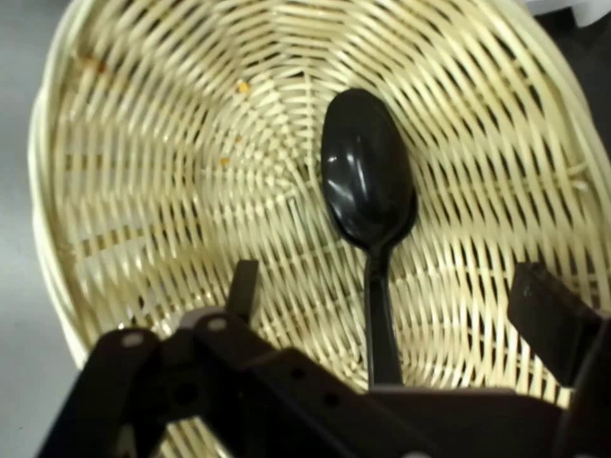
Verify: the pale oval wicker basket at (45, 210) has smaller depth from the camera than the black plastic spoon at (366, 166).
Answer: yes
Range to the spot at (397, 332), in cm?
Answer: 20.1
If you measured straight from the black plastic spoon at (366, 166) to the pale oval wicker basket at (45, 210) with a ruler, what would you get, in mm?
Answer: 107
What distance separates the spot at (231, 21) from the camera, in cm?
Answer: 14.8
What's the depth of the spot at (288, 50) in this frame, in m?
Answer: 0.161
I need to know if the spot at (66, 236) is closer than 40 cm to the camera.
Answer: yes
